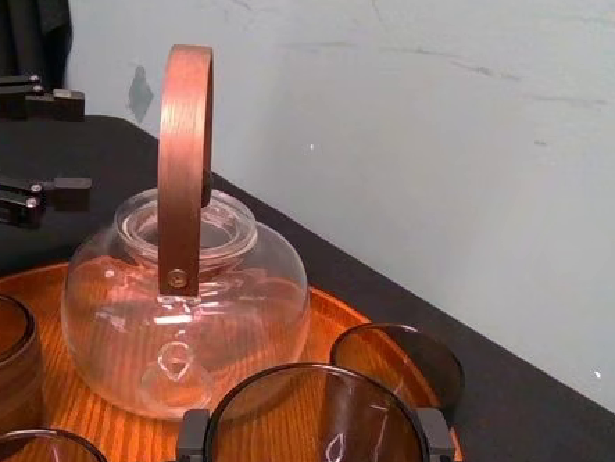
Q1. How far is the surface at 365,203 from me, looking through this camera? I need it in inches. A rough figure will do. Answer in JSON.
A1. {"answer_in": 19}

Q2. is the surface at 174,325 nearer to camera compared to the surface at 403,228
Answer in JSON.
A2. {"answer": true}

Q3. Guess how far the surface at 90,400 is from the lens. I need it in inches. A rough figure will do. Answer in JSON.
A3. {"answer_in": 12}

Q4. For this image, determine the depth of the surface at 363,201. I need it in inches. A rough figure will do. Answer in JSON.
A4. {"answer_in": 19}

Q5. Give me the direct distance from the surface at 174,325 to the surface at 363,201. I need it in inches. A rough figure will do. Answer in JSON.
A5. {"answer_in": 10}

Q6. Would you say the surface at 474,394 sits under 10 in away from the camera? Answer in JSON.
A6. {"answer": false}

